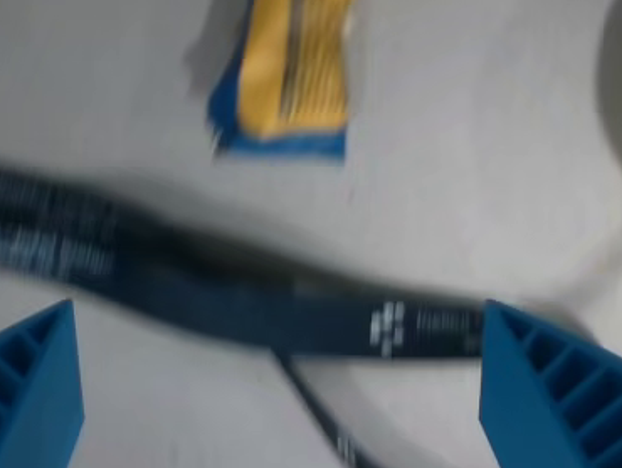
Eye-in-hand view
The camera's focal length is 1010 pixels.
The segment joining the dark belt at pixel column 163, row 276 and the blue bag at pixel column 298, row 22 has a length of 0.09 m.
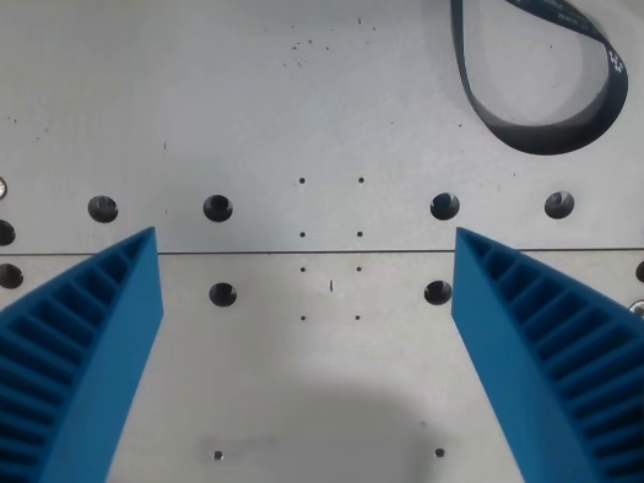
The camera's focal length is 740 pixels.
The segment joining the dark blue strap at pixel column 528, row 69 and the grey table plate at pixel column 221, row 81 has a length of 0.18 m.
